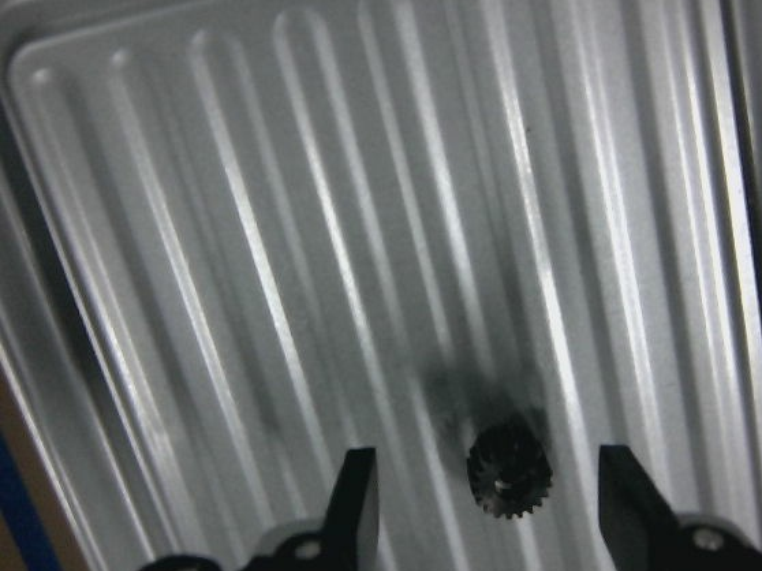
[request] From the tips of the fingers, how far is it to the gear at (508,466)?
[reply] 0.3 inches
